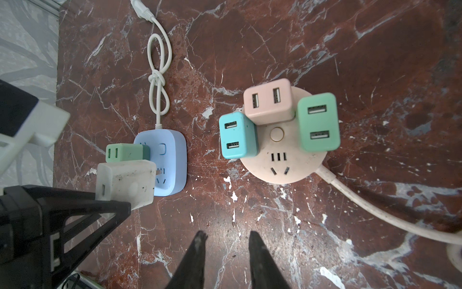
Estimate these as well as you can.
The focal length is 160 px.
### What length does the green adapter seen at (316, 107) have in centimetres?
4.0 centimeters

